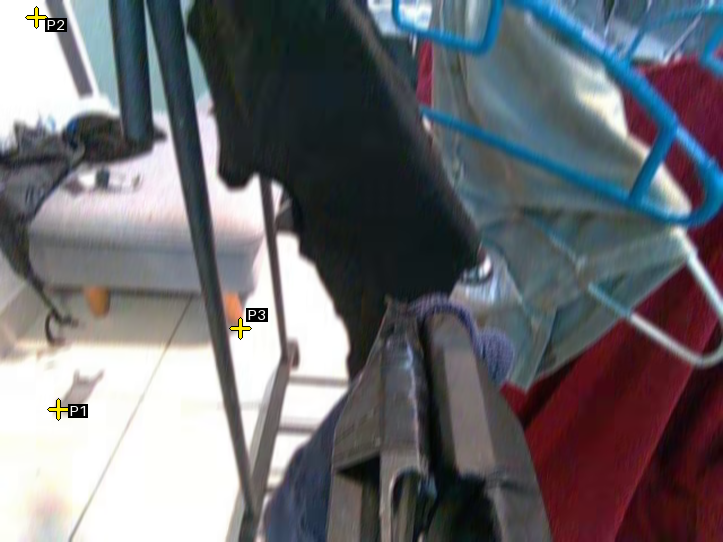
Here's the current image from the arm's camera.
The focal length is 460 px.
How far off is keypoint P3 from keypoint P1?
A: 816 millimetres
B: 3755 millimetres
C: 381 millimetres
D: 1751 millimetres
C

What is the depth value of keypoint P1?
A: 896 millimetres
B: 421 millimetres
A

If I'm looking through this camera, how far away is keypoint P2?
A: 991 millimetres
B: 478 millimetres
A

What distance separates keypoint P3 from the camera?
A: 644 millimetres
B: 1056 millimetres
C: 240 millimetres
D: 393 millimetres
B

